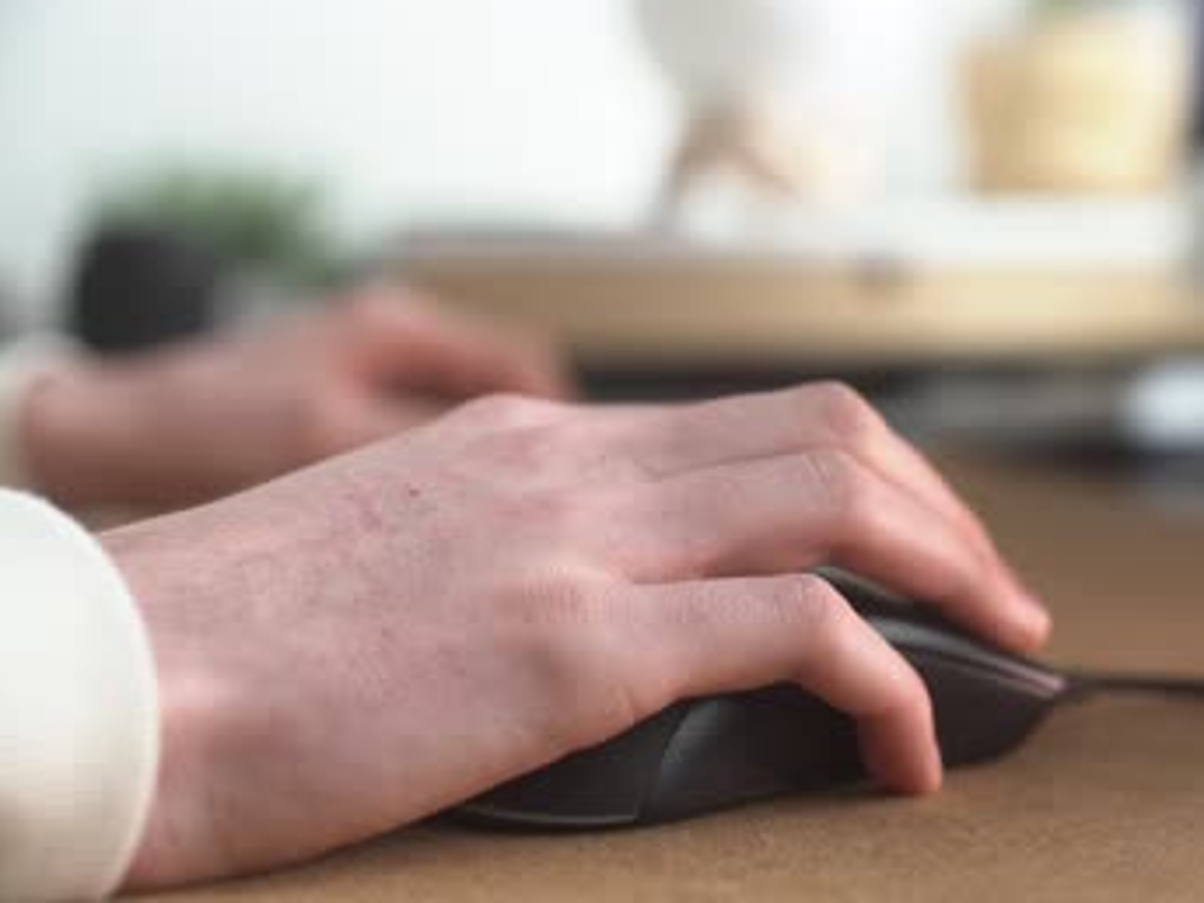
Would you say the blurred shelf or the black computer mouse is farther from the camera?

the blurred shelf

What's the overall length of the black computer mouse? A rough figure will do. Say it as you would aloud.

twelve centimetres

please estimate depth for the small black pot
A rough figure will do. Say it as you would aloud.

one hundred thirty centimetres

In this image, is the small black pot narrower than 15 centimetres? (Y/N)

Y

